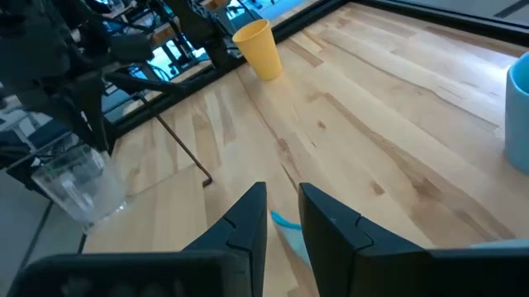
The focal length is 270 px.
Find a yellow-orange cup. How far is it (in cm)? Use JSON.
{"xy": [252, 38], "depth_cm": 52.3}
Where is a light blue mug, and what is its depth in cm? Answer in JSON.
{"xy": [517, 99], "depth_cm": 21.8}
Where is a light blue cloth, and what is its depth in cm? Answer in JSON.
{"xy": [291, 229], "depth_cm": 31.2}
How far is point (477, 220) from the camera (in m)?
0.247
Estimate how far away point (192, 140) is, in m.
0.559
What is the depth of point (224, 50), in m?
0.690
